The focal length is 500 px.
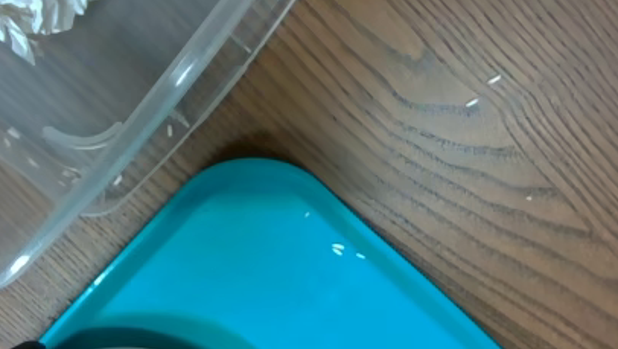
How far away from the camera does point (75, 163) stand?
251 mm

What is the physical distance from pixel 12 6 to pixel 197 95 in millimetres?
85

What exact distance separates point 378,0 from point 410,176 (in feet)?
0.287

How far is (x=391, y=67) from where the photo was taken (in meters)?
0.245

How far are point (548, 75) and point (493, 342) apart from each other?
0.474ft

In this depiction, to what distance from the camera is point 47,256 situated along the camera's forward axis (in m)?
0.263

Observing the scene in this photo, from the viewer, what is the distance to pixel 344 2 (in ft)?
0.782

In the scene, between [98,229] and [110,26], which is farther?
[98,229]

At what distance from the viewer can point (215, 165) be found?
249mm

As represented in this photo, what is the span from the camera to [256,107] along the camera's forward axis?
24.8cm

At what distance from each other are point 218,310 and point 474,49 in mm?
189

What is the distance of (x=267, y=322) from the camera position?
27.1 centimetres

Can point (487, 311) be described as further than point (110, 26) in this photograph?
Yes

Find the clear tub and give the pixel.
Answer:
(183, 72)

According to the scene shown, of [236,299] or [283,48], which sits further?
[236,299]

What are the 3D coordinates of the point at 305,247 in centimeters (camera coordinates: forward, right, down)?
(26.1, -0.2, 3.9)

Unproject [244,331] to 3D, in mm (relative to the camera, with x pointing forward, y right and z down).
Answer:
(272, -36, 88)

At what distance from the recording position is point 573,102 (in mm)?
251
